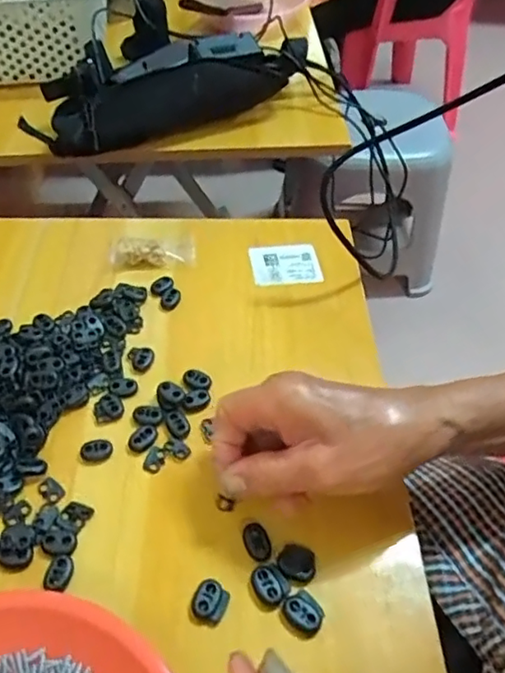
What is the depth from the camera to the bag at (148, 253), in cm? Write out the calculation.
Edges: (111, 253), (195, 253)
Real size across the view ≈ 7.7 cm
Apparent size = 195 - 111 = 84 px
Focal length ≈ 570 px
Distance = focal length · real size / apparent size = 570 · 7.7 / 84 = 52.2 cm
